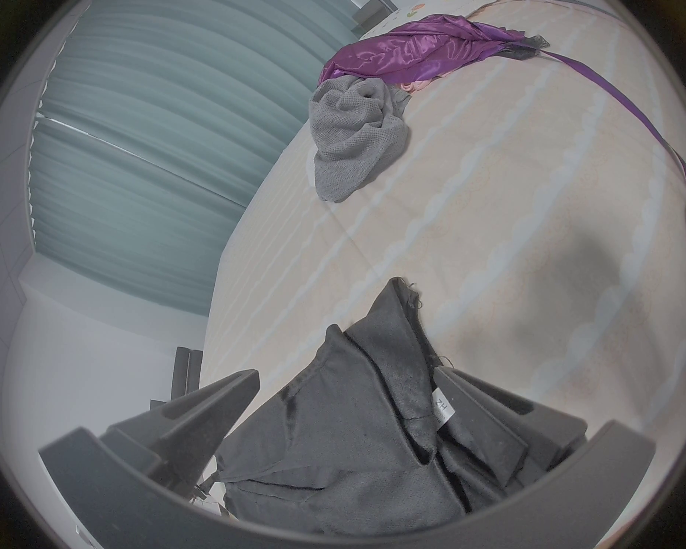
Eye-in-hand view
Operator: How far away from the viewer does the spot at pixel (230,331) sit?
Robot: 492 millimeters
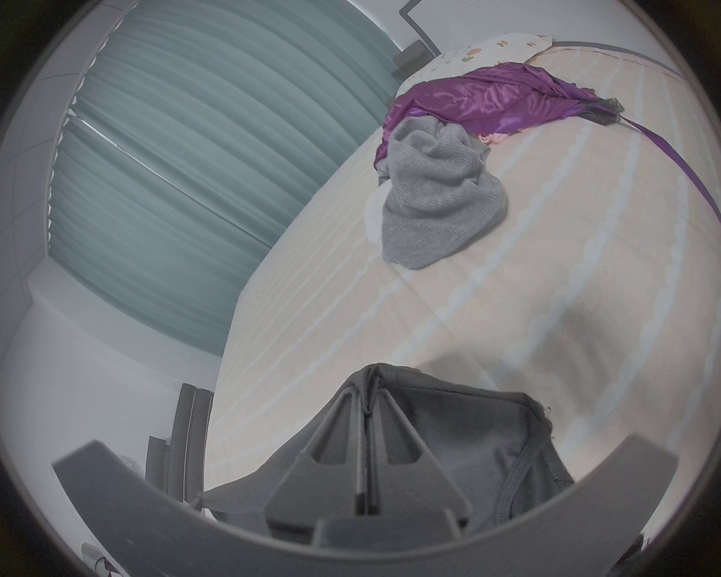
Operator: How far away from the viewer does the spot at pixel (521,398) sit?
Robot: 101 millimeters
